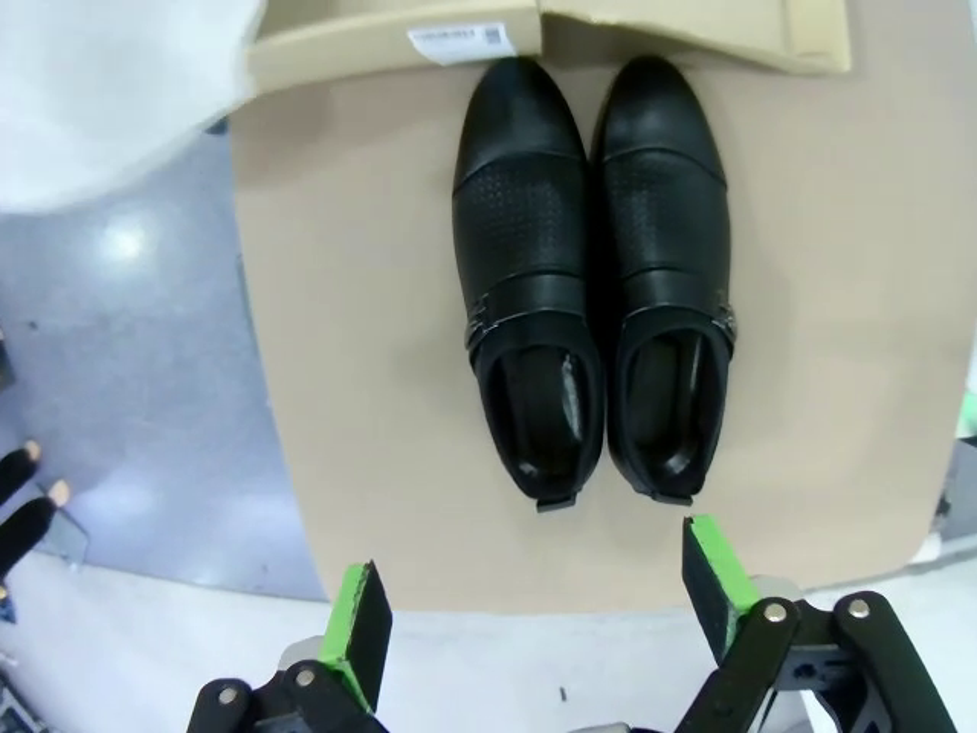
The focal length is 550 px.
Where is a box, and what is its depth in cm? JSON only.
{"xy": [396, 46], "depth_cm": 26.5}
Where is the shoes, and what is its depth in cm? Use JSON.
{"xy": [535, 229], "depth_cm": 29.7}
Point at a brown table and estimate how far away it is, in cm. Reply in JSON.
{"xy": [383, 381], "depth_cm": 40.5}
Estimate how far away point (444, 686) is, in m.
1.497
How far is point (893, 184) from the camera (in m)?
0.315
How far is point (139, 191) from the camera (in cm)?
118.8
